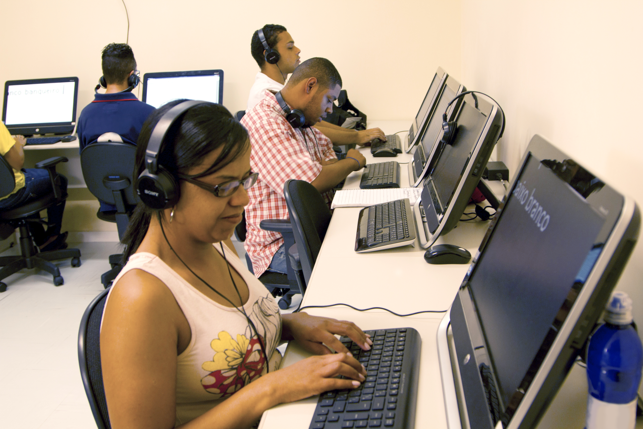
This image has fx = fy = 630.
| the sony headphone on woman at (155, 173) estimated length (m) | 0.19 |
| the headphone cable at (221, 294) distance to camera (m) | 1.26 |
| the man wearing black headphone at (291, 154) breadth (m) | 0.40 |
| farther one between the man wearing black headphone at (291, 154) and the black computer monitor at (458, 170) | man wearing black headphone |
